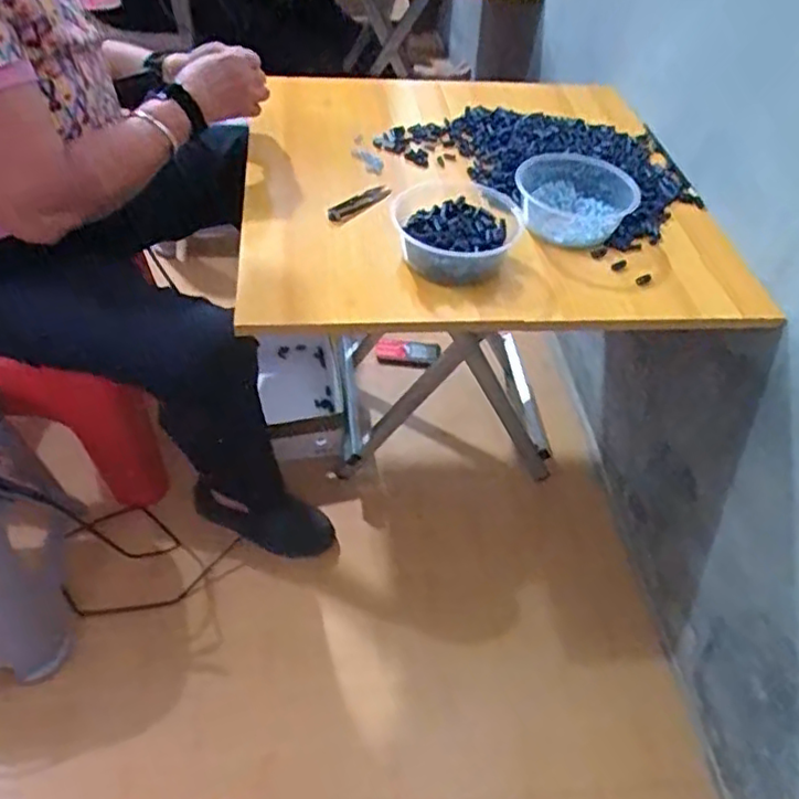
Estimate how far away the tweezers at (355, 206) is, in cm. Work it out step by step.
Edges: (328, 219), (389, 188)
Actual span across the line of sight ≈ 8.5 cm
Span in pixels = √((389 − 328)² + (219 − 188)²) = 68 px
Focal length ≈ 700 px
Distance from the camera = focal length × actual span / span in pixels = 700 × 8.5 / 68 = 87.5 cm
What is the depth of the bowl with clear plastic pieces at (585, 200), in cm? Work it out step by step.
Edges: (520, 198), (641, 198)
Actual span across the line of sight ≈ 14.8 cm
Span in pixels = 641 − 520 = 121 px
Distance from the camera = focal length × actual span / span in pixels = 700 × 14.8 / 121 = 85.6 cm
